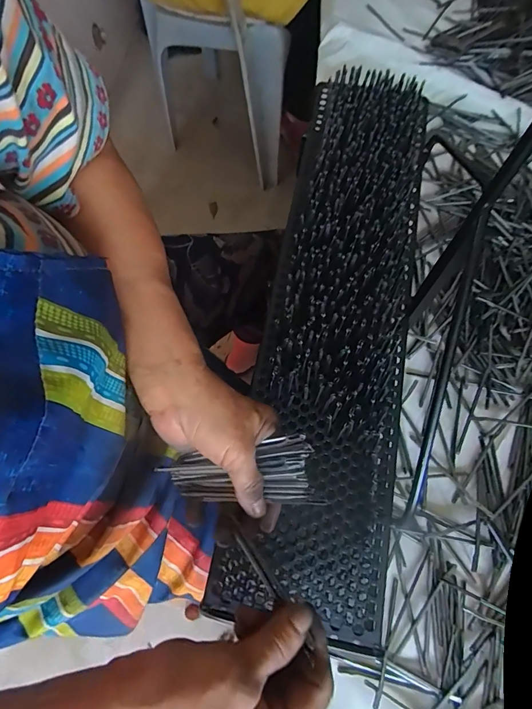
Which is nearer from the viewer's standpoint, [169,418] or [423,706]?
[169,418]

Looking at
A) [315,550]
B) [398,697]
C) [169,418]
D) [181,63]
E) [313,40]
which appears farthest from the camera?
[181,63]

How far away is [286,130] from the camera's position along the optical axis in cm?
121.2

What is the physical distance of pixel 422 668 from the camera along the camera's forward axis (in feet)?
1.187

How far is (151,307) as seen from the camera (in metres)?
0.276

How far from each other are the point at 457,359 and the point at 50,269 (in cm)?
44.1

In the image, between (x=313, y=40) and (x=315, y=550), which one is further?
(x=313, y=40)

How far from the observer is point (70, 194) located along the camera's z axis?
0.276 metres

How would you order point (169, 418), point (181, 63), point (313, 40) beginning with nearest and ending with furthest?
point (169, 418) < point (313, 40) < point (181, 63)

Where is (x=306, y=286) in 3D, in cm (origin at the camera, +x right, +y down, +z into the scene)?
(3.8, -6.4, 36.6)

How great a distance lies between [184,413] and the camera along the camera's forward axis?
0.267 meters

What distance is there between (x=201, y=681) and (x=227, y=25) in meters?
1.133

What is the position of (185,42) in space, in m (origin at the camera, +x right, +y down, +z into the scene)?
(-0.205, -0.797, 0.987)

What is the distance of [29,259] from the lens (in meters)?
0.180

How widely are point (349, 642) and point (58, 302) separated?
320 mm

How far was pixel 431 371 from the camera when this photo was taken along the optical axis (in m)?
0.468

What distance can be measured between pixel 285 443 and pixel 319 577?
0.119m

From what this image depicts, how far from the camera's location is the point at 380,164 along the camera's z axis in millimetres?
421

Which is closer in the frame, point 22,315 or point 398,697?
point 22,315

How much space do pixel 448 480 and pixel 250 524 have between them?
241 millimetres

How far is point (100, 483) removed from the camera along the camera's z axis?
0.875ft

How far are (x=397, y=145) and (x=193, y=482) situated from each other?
0.414 metres

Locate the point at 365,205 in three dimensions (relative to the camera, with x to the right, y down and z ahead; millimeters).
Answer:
(103, -154, 400)
